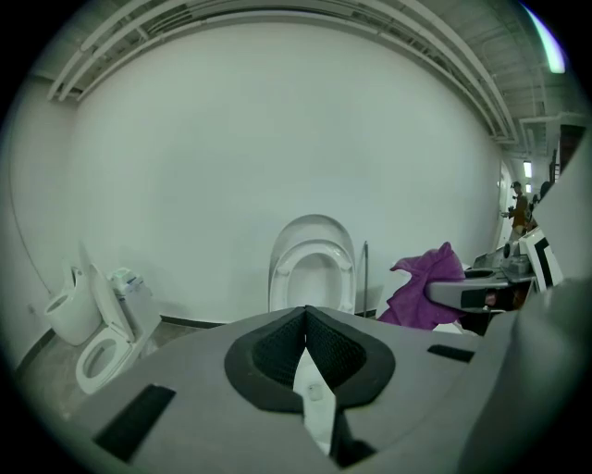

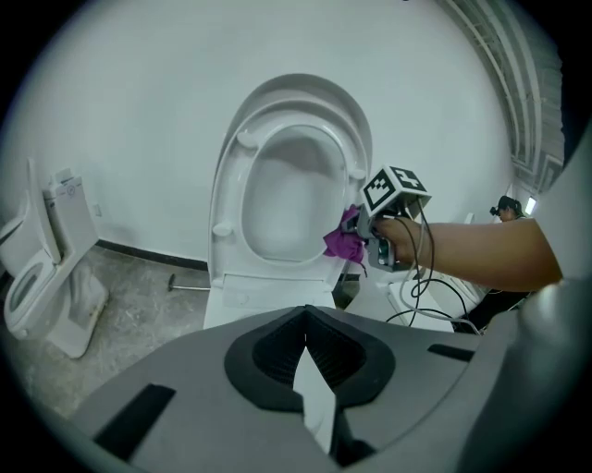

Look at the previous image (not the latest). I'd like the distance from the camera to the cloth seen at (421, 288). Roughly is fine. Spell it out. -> Fourteen centimetres.
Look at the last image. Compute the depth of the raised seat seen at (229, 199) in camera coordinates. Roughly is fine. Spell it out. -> Twenty-eight centimetres.
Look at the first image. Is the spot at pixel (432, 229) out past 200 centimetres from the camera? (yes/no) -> No.
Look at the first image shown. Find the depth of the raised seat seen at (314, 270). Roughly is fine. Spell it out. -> Sixty centimetres.
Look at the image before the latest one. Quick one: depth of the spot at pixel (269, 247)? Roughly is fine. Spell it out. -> Eighty-eight centimetres.
